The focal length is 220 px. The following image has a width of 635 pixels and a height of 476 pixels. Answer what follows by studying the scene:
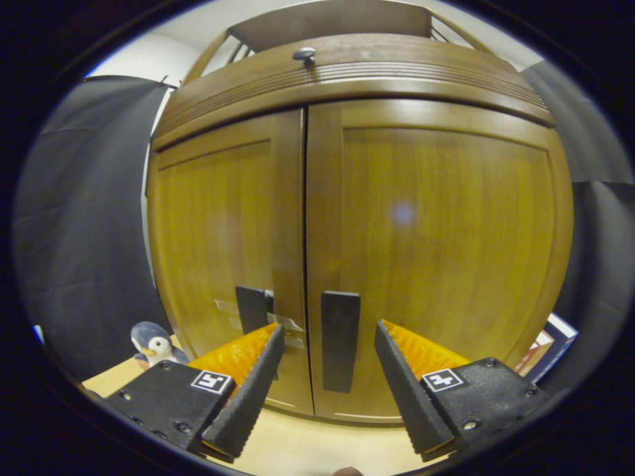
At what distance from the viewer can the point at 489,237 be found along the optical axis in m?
0.134

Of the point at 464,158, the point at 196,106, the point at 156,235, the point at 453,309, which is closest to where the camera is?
the point at 464,158

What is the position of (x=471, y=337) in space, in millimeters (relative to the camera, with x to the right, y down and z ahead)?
(152, 111, 146)

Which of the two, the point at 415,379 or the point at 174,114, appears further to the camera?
the point at 174,114

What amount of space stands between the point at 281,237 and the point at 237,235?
0.053 m

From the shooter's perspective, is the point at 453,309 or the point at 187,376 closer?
the point at 187,376

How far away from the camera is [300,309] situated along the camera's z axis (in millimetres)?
204

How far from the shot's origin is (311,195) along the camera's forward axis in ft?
0.592

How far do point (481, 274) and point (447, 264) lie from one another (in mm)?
37

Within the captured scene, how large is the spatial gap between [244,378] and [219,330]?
21.8 cm

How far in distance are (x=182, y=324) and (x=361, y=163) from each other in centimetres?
37.5

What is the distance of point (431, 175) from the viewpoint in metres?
0.145

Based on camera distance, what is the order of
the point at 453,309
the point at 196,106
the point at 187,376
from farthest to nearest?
the point at 196,106, the point at 453,309, the point at 187,376

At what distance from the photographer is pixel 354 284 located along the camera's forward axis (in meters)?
0.180

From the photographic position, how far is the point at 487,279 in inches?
5.43

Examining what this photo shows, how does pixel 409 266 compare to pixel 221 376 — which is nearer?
pixel 221 376

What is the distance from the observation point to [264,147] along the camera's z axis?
7.39 inches

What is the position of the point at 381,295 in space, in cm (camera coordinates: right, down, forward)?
(5.5, 5.6, 17.3)

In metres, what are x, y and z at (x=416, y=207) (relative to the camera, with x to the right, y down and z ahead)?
(0.078, -0.027, 0.153)

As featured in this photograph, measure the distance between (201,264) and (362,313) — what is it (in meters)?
0.199

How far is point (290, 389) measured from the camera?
244mm

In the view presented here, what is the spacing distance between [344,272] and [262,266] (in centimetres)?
8.3

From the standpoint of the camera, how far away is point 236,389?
6.4 centimetres
